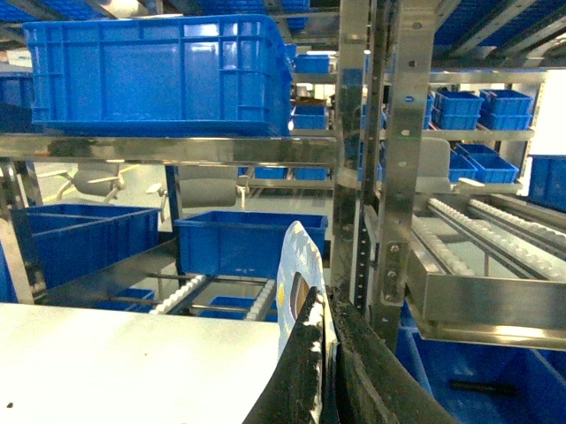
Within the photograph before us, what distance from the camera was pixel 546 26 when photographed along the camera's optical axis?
0.878m

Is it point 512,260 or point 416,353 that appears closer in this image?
point 512,260

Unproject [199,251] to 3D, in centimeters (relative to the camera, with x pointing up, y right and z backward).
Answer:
(-9.6, -29.2, -110.3)

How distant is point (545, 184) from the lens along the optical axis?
1147 mm

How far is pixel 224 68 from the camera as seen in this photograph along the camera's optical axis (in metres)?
0.543

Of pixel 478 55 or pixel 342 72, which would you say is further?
pixel 478 55

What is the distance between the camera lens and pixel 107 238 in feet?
3.660

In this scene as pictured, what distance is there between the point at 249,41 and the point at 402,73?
23.6cm

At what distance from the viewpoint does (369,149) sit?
3.770 feet

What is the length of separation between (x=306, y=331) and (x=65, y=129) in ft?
2.292

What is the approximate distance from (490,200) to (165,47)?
3.912ft

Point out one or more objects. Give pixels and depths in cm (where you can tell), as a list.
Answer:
- white table (116, 361): 57.6 cm
- flower gift bag (295, 265)

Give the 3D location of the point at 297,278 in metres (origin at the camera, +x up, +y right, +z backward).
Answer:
(-0.022, 0.001, -0.137)

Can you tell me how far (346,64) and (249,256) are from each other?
0.689 m

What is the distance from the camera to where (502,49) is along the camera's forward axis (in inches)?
41.85

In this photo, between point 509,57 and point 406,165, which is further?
point 509,57

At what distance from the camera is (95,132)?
61.2cm

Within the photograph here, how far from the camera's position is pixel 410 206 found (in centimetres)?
60.6
